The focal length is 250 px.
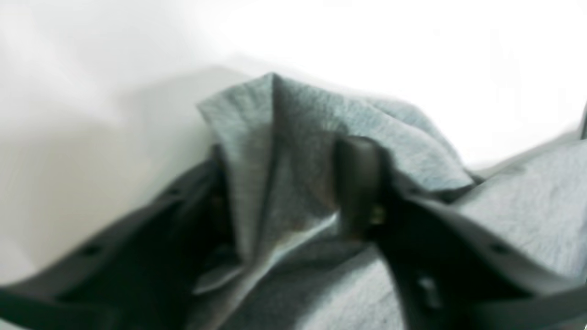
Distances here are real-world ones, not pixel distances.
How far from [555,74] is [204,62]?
27.0 cm

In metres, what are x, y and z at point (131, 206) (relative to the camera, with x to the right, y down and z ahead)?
(-0.067, 0.016, 0.100)

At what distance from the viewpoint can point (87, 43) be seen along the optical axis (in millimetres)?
92

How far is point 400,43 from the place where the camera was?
144mm

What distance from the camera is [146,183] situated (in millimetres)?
101

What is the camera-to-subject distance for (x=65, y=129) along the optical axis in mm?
91

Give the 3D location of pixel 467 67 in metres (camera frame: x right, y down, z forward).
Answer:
(0.112, -0.067, 0.164)

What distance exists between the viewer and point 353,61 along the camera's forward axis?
13.4 centimetres

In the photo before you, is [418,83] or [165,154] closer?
[165,154]

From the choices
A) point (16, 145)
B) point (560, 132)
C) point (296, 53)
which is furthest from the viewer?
point (560, 132)

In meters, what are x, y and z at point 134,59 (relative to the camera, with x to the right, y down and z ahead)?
(-0.065, -0.043, 0.098)

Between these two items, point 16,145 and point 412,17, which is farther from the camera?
point 412,17

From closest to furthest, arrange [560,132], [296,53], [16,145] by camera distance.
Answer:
[16,145], [296,53], [560,132]

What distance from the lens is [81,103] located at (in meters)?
0.092

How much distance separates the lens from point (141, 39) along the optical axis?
0.098 meters

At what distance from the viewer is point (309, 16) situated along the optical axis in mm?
123

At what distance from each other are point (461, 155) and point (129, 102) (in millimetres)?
189

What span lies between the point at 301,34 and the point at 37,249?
14.0 cm

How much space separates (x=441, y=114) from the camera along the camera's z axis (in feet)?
0.524

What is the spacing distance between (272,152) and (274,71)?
41 millimetres

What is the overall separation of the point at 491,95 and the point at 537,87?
55 millimetres

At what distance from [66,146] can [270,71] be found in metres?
0.086
